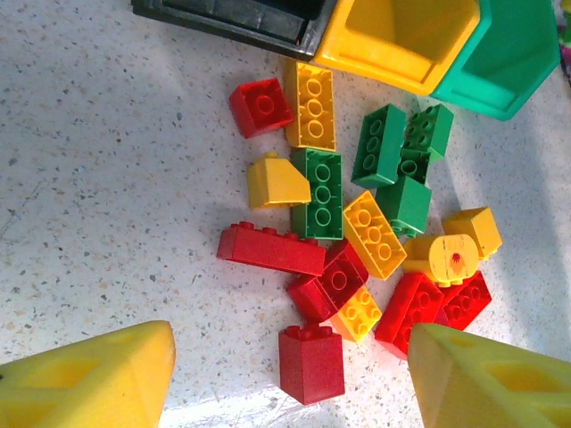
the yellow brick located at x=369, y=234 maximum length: 0.063 m
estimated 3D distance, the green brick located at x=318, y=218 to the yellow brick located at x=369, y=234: 0.050 m
